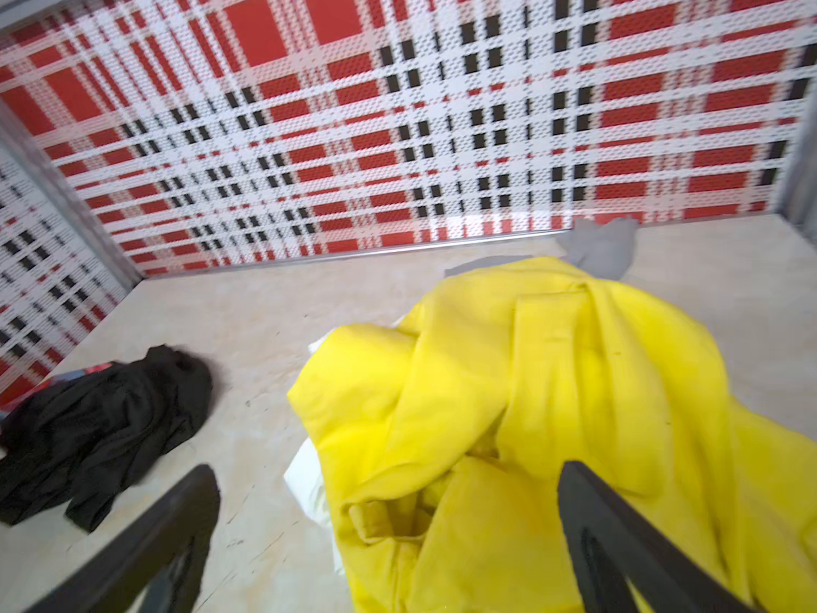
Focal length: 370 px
If this photo were printed and then turned round through a half circle, which side would the black soft fabric garment at column 87, row 434 be on, right or left? -> right
If this photo were printed on thin paper and viewed from the back against a light, which side would the black soft fabric garment at column 87, row 434 be on, left or right? -> right
Which of the image's two halves, right or left, should you print if you want the part of the large yellow cloth at column 540, row 366 in the print? -> right
